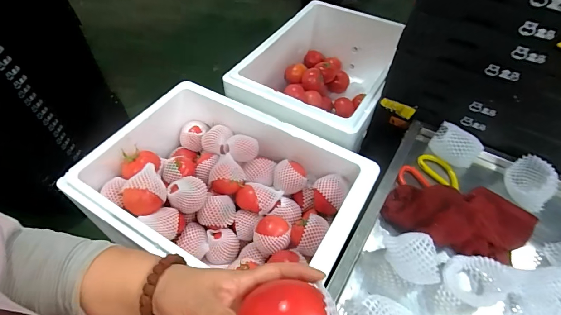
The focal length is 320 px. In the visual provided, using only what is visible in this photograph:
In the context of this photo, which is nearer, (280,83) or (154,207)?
(154,207)

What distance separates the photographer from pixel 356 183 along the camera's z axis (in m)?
0.59

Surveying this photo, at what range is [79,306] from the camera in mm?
291

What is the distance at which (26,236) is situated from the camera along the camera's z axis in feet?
1.04

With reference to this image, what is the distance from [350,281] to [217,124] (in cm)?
46.5

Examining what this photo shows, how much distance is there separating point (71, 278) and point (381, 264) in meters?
0.43

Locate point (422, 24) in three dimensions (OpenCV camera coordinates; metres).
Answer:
(0.250, -0.236, 0.558)

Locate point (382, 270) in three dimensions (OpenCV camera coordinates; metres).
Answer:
(0.165, 0.183, 0.513)

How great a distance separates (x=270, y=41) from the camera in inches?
35.36

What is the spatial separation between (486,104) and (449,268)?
1.038 feet

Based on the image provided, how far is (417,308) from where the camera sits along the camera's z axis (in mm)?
484

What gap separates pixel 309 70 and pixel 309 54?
0.16 meters

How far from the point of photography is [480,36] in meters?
0.53

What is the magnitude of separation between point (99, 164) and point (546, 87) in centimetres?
81.8

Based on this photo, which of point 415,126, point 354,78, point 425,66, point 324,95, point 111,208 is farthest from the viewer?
point 354,78

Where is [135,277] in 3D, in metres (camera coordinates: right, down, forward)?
(-0.131, 0.108, 0.286)

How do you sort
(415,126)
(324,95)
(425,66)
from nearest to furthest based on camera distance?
(425,66) < (415,126) < (324,95)

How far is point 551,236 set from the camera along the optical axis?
0.59 m

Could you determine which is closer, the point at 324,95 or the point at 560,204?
the point at 560,204

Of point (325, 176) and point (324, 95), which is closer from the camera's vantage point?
point (325, 176)

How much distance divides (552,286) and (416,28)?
463mm

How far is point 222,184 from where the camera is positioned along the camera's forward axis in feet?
2.21

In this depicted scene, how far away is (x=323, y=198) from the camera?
0.63m
